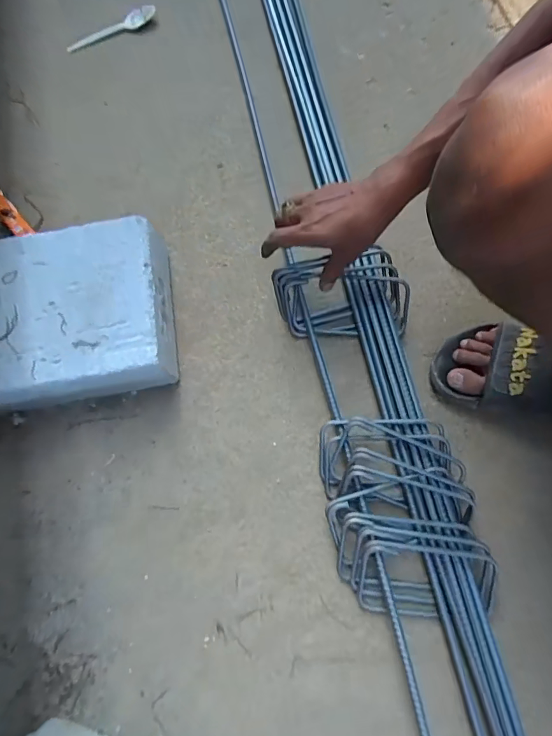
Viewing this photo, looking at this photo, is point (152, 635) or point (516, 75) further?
point (152, 635)

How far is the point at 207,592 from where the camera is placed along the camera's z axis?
1.604 feet

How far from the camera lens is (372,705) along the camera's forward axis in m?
0.44

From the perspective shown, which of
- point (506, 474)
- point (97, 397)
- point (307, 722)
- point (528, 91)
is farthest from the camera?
point (97, 397)

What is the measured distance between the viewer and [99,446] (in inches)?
21.79

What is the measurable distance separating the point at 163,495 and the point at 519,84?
0.50m

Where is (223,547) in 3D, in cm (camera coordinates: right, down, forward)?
(-5.6, 20.0, 50.0)

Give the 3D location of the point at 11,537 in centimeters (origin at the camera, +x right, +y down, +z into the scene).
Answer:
(-29.3, 19.0, 52.9)

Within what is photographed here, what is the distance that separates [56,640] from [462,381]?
0.53 m

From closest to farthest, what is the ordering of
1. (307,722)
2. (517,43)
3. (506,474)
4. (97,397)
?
1. (517,43)
2. (307,722)
3. (506,474)
4. (97,397)

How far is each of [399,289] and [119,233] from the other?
34.5 cm

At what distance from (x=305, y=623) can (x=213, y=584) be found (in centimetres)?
10.7

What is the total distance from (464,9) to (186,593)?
942 mm

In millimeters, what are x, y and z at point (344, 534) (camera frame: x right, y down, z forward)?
(78, 184, 480)

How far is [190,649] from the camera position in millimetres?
476

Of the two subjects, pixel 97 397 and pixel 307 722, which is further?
pixel 97 397

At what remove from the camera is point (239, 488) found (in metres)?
0.52

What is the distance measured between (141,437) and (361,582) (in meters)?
0.30

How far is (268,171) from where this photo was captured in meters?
0.66

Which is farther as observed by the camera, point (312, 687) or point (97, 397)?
point (97, 397)

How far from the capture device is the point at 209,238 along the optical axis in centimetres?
62.1

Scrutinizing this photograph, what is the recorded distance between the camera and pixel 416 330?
21.36 inches

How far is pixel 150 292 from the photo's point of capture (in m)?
0.52
